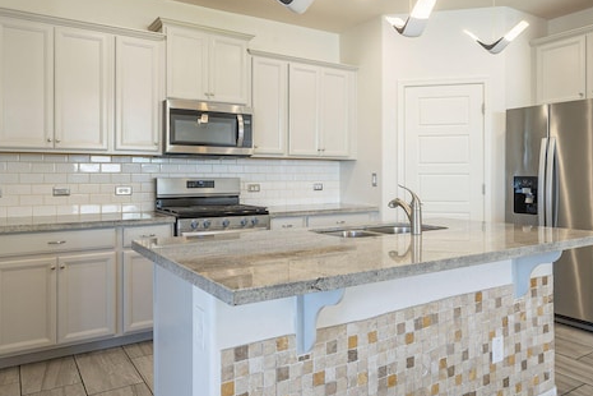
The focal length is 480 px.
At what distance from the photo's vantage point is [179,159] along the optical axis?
4.03m

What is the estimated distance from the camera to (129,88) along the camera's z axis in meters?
3.54

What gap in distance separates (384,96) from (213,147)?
1.65 metres

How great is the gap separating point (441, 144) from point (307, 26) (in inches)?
68.8

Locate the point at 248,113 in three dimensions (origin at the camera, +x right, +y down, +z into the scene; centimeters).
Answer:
(-40, -70, 396)

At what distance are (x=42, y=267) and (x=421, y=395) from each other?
2.36 m

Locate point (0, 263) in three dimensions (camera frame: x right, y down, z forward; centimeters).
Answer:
(-176, 39, 292)

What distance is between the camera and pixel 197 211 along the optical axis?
3.54m

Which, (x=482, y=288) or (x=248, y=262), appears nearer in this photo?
(x=248, y=262)

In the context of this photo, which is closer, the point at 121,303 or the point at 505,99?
the point at 121,303

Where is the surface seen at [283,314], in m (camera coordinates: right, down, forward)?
(-0.04, 0.39, 1.62)

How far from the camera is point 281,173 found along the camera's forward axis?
4.62m

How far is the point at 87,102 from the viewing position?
340 cm

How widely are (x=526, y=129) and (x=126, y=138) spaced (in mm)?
3133

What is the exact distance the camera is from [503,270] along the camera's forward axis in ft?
7.55

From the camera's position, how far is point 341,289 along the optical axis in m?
1.50

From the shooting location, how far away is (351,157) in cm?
473

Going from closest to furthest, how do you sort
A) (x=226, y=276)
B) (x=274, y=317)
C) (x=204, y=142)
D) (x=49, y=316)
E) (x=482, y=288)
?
(x=226, y=276) → (x=274, y=317) → (x=482, y=288) → (x=49, y=316) → (x=204, y=142)

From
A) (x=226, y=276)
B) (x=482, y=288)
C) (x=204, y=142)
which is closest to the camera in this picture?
(x=226, y=276)

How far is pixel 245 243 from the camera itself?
1945mm

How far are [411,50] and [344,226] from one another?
2.50m

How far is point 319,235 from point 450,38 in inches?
115

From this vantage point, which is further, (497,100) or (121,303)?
(497,100)
